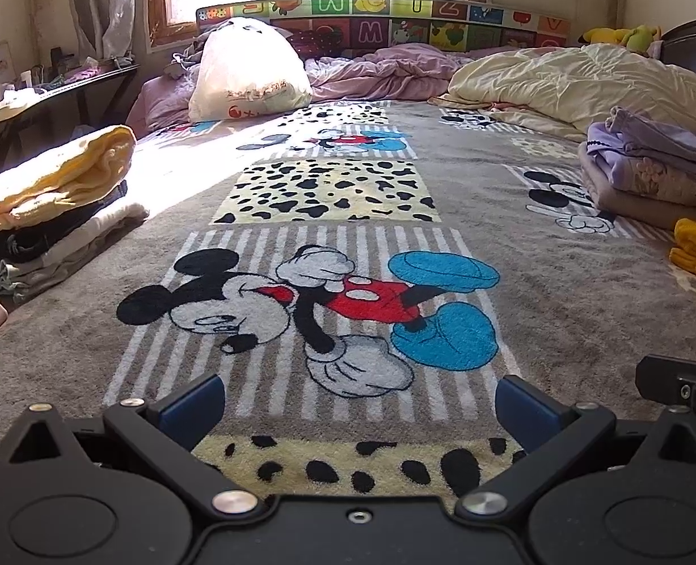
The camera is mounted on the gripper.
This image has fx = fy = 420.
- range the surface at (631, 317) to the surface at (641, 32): 160.8 cm
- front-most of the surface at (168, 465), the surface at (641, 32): the surface at (168, 465)
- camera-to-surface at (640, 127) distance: 48.9 cm
